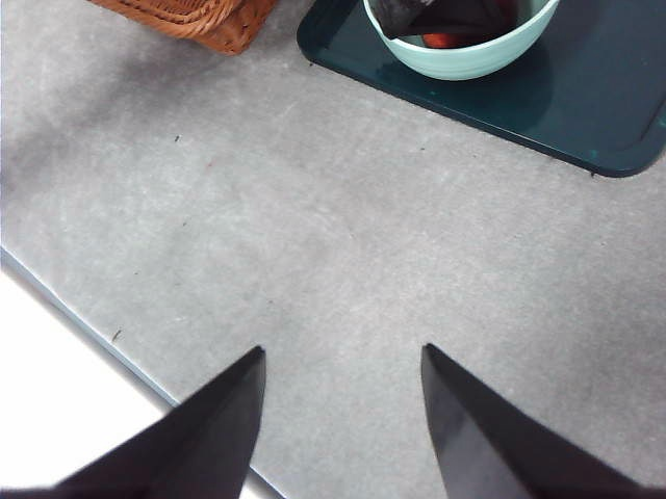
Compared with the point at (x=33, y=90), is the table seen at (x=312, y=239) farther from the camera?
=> nope
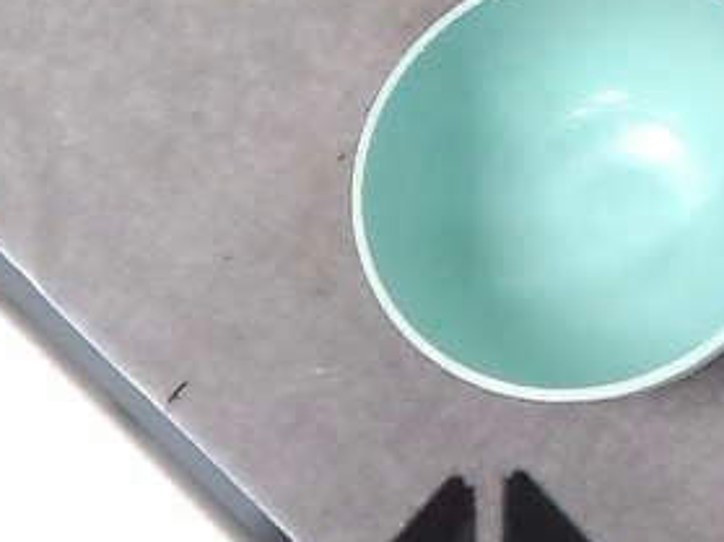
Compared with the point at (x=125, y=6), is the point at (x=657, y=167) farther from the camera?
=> nope
